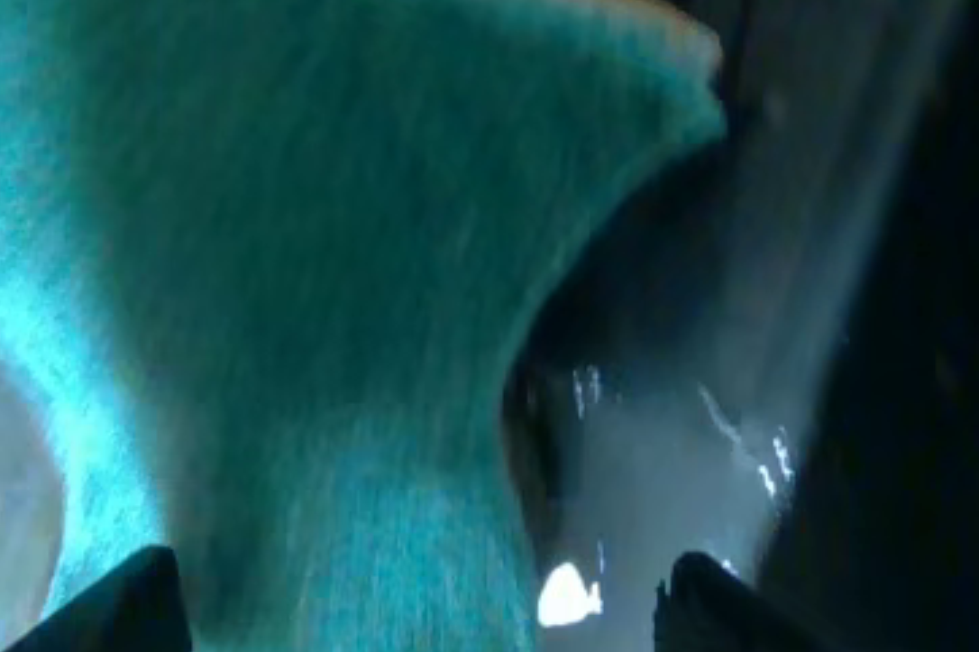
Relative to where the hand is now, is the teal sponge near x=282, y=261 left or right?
Left.
